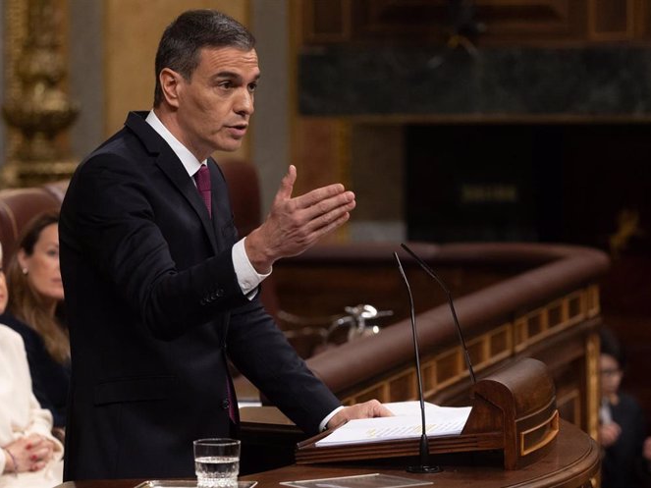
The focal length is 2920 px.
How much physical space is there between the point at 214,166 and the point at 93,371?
73cm

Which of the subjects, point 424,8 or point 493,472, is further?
point 424,8

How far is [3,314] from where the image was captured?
8.78 meters

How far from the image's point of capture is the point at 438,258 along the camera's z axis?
13.6 meters

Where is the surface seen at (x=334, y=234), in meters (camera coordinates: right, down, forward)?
(0.05, -0.05, 16.16)

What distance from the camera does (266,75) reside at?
52.7ft

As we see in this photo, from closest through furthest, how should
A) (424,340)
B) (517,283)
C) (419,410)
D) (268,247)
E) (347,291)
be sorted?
1. (268,247)
2. (419,410)
3. (424,340)
4. (517,283)
5. (347,291)

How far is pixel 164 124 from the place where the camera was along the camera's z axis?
5.28m

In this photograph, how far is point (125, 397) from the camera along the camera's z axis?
503 centimetres

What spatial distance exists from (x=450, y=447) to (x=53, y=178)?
10.5 metres

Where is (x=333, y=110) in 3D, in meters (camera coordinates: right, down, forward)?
(0.04, -0.72, 15.83)

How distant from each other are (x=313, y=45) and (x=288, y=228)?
1141cm

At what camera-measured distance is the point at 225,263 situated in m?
4.66

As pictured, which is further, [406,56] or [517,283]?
[406,56]

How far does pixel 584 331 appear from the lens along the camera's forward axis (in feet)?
39.5

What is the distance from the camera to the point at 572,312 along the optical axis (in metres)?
12.0

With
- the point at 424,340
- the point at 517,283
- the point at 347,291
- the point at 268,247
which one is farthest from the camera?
the point at 347,291

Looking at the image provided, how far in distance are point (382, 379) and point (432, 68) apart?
747 cm

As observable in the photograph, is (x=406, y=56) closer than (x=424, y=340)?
No

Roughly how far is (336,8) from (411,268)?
2.41 m

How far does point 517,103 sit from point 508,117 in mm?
106

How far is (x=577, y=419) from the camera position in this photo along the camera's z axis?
1191 cm

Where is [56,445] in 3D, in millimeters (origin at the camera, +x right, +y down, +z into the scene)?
(-745, 557, 8085)
